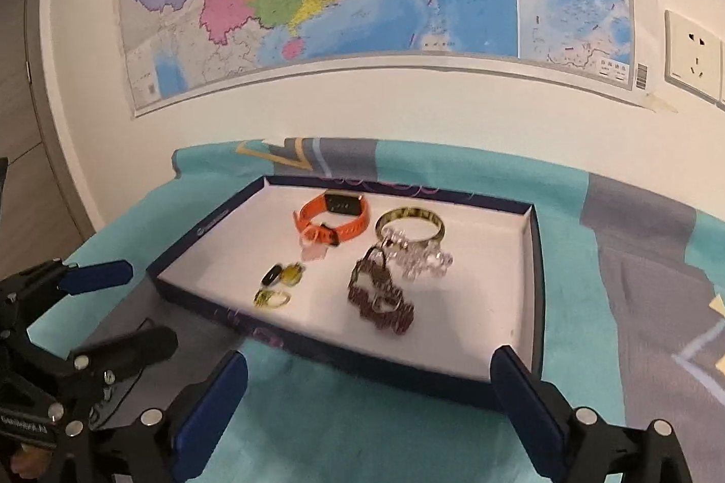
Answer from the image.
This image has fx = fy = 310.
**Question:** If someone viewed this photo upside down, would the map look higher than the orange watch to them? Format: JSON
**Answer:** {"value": "no"}

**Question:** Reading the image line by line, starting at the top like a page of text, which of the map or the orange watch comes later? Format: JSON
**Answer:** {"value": "the orange watch"}

